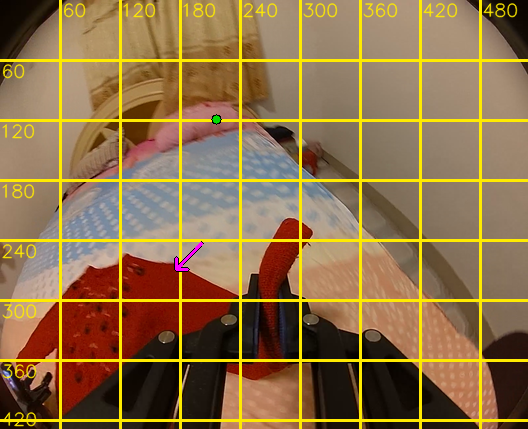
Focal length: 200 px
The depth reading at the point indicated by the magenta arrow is 38 cm.
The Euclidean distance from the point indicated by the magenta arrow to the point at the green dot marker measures 99 cm.
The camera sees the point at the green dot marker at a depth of 105 cm.
